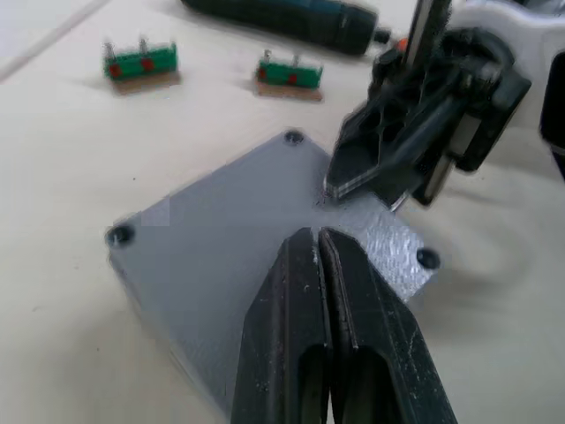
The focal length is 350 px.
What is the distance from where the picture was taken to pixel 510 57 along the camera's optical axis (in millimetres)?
143

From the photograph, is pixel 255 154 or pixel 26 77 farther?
pixel 26 77

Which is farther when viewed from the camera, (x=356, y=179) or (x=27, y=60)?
(x=27, y=60)

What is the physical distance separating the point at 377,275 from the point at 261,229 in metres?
0.044

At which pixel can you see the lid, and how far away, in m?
[222,238], 0.105 m

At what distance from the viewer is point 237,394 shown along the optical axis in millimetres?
55

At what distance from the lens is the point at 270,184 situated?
11.8 centimetres

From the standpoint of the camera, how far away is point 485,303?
0.175 meters

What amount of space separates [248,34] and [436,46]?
20.0 centimetres

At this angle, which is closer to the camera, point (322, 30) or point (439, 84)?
point (439, 84)

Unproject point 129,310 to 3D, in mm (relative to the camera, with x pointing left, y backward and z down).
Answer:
(62, -140, 40)

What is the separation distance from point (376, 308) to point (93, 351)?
114 mm

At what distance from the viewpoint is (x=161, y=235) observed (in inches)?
4.06

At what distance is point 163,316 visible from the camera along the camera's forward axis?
91 mm

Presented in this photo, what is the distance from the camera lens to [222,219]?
0.356ft

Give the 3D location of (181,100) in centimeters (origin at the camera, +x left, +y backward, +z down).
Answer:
(6.5, -22.6, -7.1)

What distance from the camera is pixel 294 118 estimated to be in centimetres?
23.5

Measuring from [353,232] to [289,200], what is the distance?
0.023m
